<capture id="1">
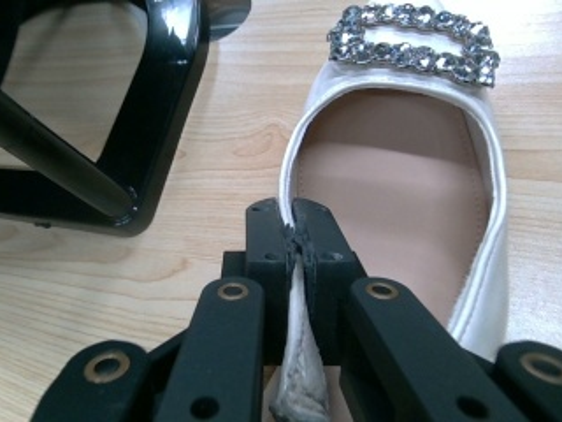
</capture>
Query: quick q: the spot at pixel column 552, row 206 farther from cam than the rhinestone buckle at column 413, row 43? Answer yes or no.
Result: Yes
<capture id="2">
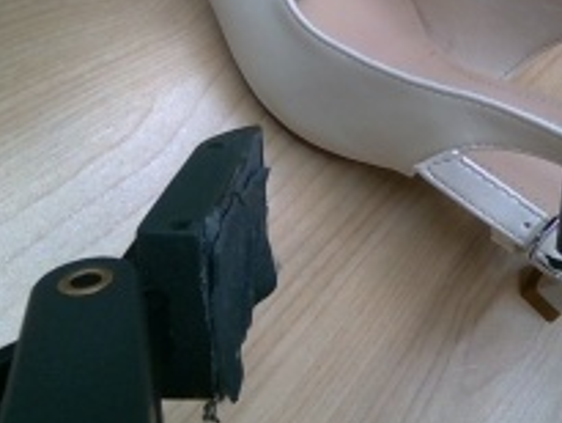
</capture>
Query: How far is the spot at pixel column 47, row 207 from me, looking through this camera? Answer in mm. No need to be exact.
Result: 168 millimetres
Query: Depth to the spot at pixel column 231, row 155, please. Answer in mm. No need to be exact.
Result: 94 millimetres
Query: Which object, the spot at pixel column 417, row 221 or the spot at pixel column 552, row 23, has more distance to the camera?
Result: The spot at pixel column 417, row 221
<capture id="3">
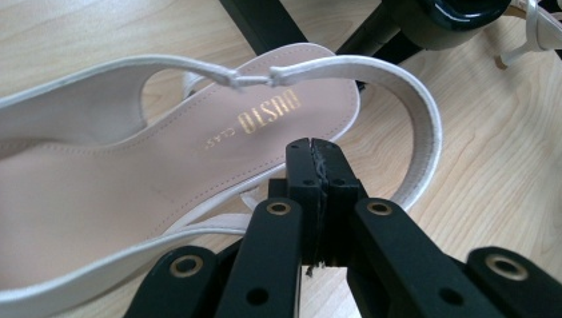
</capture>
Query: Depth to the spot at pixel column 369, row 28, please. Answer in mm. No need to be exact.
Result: 145 millimetres
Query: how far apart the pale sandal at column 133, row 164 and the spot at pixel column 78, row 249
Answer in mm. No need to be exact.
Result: 44 millimetres
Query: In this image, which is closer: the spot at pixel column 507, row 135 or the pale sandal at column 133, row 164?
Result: The pale sandal at column 133, row 164
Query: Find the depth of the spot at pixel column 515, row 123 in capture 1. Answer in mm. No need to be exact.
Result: 166 millimetres
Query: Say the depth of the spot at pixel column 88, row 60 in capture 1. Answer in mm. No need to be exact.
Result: 261 millimetres
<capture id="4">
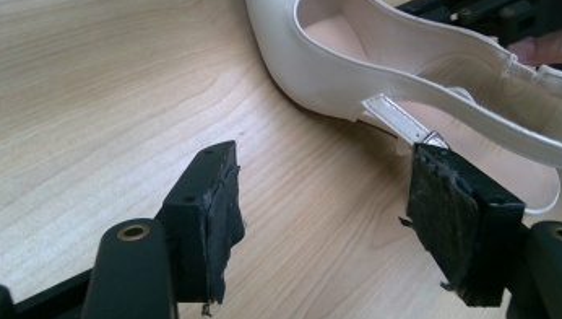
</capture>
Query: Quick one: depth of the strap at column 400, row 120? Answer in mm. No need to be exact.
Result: 145 millimetres
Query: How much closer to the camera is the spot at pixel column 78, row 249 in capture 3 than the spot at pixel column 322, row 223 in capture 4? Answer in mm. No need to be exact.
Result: 61 millimetres
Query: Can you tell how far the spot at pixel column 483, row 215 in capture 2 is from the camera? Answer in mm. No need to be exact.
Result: 128 millimetres
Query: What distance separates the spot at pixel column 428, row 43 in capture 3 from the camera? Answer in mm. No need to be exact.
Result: 140 millimetres
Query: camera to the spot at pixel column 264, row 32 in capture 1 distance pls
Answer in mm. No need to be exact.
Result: 226 millimetres
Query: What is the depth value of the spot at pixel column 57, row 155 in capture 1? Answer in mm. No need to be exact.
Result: 141 millimetres
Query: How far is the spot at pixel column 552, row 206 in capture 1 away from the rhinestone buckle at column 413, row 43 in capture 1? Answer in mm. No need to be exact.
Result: 82 millimetres
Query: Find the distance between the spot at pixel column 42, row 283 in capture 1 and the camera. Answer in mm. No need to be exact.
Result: 194 millimetres
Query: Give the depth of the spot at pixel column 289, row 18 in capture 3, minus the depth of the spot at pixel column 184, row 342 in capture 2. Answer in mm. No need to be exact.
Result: 140 millimetres
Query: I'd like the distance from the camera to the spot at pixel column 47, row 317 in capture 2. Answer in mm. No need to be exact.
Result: 68 millimetres
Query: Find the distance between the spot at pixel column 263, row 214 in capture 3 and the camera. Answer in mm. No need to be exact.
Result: 73 millimetres
